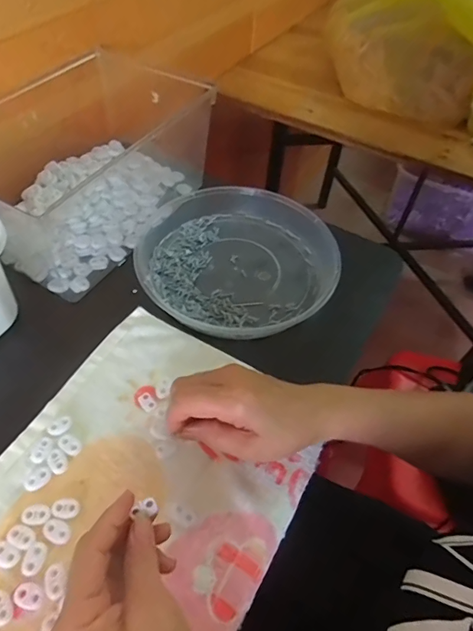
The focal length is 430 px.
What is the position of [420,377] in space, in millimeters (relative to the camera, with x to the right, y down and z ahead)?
(321, 107, 772)

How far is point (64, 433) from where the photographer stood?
1.249ft

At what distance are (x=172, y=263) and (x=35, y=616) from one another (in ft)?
1.160

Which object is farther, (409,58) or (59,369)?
(409,58)

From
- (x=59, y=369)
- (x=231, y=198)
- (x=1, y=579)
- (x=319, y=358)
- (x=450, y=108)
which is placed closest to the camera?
(x=1, y=579)

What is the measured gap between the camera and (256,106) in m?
0.853

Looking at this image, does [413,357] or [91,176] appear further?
[413,357]

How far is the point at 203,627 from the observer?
31.4 cm

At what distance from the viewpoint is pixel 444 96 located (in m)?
0.763

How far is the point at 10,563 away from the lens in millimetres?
322

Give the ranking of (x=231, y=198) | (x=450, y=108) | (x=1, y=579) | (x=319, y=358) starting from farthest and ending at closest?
(x=319, y=358) > (x=450, y=108) > (x=231, y=198) > (x=1, y=579)

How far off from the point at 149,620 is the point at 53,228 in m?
0.436

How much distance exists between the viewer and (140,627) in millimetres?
242

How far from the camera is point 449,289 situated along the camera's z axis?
62.50 inches

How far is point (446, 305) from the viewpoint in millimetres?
1353

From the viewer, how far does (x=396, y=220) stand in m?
1.851

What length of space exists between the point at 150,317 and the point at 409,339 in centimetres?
125.4

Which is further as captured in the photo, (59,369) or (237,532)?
(59,369)

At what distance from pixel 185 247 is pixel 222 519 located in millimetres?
315

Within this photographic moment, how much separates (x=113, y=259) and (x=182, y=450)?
0.840 feet

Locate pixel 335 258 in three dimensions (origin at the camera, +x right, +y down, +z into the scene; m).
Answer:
(0.114, -0.067, 0.503)

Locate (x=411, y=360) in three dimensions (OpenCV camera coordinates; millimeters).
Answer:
(312, 79, 791)

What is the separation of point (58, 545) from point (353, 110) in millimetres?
861
